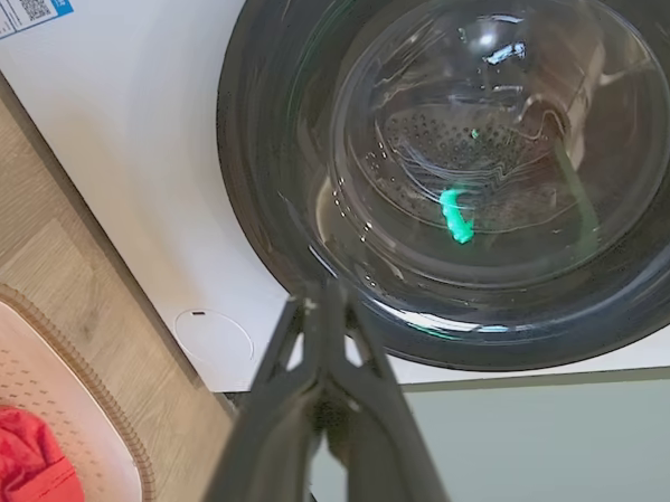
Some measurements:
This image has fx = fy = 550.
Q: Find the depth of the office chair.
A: I'd need a view that shows the office chair, and this one doesn't.
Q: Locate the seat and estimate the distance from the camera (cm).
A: This photo doesn't show any seat.
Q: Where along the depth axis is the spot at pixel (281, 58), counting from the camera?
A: Around 45.0 cm.
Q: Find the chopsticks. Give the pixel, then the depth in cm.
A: I'd need a view that shows the chopsticks, and this one doesn't.
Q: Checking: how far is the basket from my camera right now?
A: 48.4 cm from the camera.
